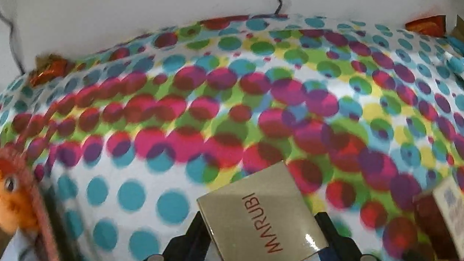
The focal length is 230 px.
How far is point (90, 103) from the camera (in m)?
0.179
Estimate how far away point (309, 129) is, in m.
0.173
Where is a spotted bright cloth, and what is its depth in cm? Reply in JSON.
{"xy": [124, 196], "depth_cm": 14.5}
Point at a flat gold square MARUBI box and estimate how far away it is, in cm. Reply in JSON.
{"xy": [262, 224], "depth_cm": 8.9}
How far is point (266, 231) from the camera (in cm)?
8.8
